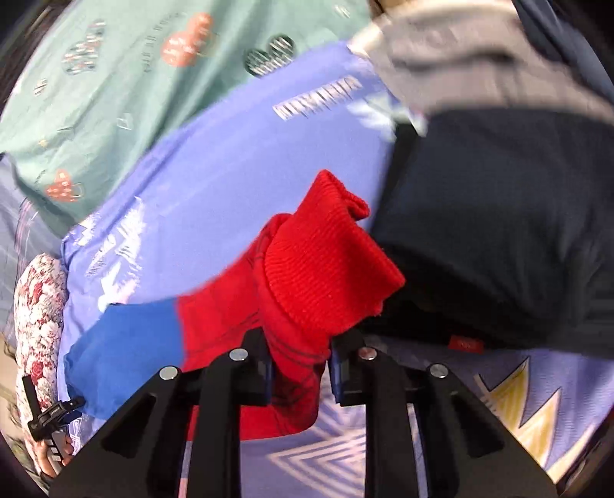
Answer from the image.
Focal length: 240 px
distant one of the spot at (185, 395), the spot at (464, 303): The spot at (464, 303)
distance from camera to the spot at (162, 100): 43.3 centimeters
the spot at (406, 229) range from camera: 14.2 centimeters
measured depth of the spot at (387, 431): 4.3 centimeters
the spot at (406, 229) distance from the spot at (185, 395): 14.8 centimeters
